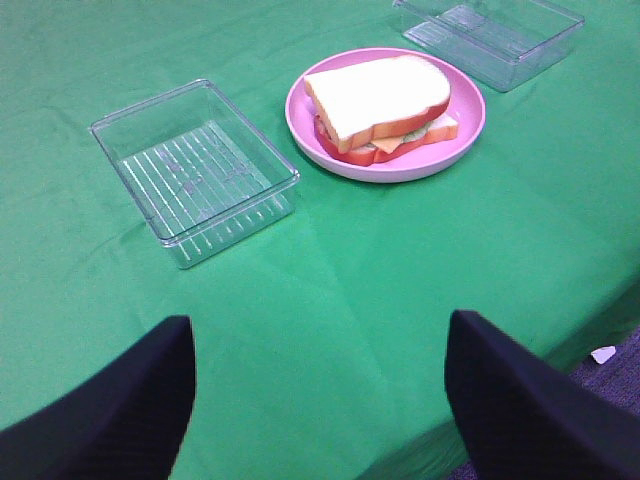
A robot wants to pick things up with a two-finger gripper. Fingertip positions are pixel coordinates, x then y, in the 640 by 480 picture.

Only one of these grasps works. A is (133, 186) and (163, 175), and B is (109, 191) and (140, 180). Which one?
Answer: B

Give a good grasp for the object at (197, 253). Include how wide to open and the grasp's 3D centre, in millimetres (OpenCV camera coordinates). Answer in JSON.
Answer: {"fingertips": [[228, 157], [279, 139]], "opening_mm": 56, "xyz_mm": [-65, -72, 506]}

